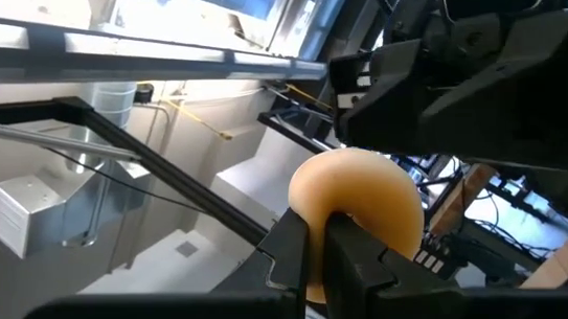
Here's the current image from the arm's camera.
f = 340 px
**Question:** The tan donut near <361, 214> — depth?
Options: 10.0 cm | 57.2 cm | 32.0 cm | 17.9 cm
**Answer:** 10.0 cm

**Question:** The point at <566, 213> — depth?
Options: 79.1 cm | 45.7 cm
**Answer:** 45.7 cm

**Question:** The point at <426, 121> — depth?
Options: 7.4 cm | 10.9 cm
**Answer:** 10.9 cm

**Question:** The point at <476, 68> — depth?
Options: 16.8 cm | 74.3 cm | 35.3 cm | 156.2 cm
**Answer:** 16.8 cm

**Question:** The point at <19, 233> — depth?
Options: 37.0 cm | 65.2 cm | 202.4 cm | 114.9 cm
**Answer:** 202.4 cm

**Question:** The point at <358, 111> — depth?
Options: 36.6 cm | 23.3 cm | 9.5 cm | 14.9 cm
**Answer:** 14.9 cm

